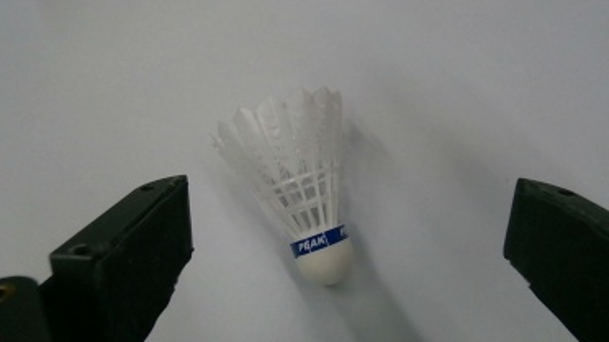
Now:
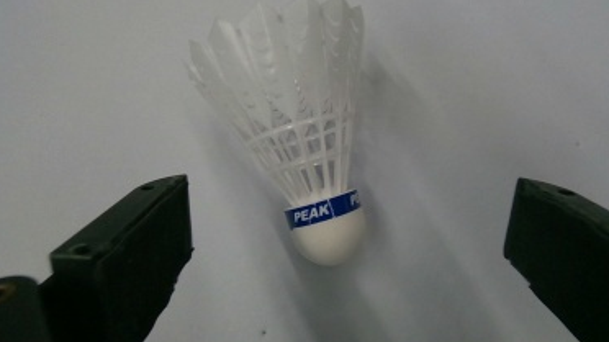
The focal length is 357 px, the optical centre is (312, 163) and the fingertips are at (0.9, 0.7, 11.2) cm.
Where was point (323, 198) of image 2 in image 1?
[319, 231]
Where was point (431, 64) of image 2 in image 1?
[395, 126]
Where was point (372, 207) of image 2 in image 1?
[358, 238]
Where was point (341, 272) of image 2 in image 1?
[337, 292]
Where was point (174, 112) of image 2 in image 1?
[193, 171]
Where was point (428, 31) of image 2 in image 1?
[391, 101]
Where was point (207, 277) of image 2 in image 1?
[225, 302]
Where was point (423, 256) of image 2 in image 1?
[401, 275]
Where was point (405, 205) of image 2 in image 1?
[383, 235]
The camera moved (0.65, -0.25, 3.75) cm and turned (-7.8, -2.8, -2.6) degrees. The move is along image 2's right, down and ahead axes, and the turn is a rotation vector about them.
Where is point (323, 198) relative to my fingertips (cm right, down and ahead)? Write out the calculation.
Match in image 1: (319, 231)
Lens distortion: small, but the point shifts too little to triangulate reliably
Estimated depth: about 11.2 cm
Right of the camera = (x - centre x) * depth / focal length = (323 - 312) * 11.2 / 357 = 0.3 cm
Down from the camera = (y - centre y) * depth / focal length = (198 - 163) * 11.2 / 357 = 1.1 cm
Offset = (right, down, depth) - fingertips = (0.3, 1.1, 11.2) - (0.9, 0.7, 11.2) = (-0.6, 0.4, 0.0) cm
Would the fingertips close on that exact spot? yes
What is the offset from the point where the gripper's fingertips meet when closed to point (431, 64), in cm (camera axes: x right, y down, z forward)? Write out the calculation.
Match in image 1: (395, 126)
Lens distortion: small, but the point shifts too little to triangulate reliably
Estimated depth: about 14.7 cm
Right of the camera = (x - centre x) * depth / focal length = (431 - 312) * 14.7 / 357 = 4.9 cm
Down from the camera = (y - centre y) * depth / focal length = (64 - 163) * 14.7 / 357 = -4.1 cm
Offset = (right, down, depth) - fingertips = (4.9, -4.1, 14.7) - (0.9, 0.7, 11.2) = (4.0, -4.8, 3.5) cm
Would the fingertips close on that exact spot? no
